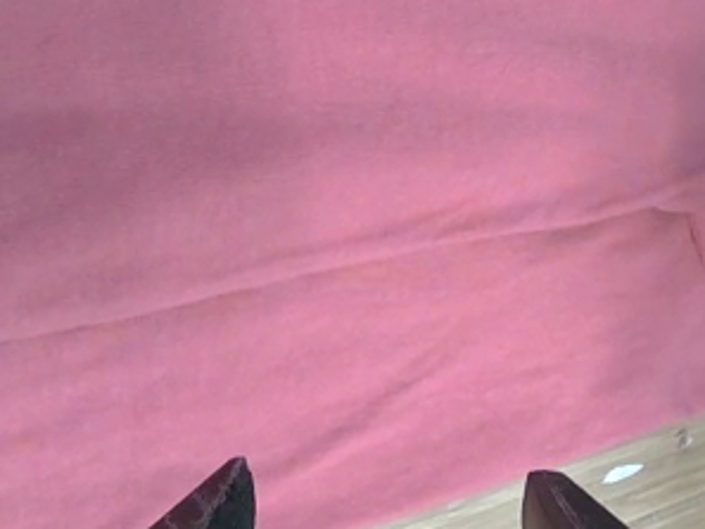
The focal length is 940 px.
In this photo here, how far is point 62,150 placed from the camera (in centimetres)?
20.6

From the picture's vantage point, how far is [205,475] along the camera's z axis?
25.3 centimetres

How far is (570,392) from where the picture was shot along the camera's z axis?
29.8 cm

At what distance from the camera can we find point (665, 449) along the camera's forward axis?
1.122 ft

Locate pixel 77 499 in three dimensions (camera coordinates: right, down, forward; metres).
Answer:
(-0.071, 0.061, 0.240)

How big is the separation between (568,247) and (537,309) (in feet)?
0.07

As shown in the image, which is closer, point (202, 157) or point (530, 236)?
point (202, 157)

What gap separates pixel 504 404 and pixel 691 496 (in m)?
0.12

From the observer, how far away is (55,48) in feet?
0.65

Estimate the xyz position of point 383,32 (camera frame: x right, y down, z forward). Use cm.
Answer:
(0.8, -5.4, 22.6)

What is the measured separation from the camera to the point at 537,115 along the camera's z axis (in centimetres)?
25.2

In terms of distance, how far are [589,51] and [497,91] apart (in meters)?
0.03

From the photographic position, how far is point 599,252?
28.3 centimetres

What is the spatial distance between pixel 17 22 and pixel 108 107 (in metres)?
0.02

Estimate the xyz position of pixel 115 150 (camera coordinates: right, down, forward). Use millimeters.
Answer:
(-51, -24, 211)

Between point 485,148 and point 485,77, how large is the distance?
0.02m

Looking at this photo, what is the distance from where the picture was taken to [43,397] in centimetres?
22.6

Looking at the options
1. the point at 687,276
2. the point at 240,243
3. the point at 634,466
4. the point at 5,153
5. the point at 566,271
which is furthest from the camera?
the point at 634,466

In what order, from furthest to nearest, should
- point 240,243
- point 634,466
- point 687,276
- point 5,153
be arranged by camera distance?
point 634,466
point 687,276
point 240,243
point 5,153

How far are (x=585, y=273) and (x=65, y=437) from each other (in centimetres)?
15.6

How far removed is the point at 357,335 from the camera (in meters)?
0.26

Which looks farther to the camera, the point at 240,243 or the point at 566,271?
the point at 566,271

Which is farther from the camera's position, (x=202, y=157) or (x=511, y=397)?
(x=511, y=397)
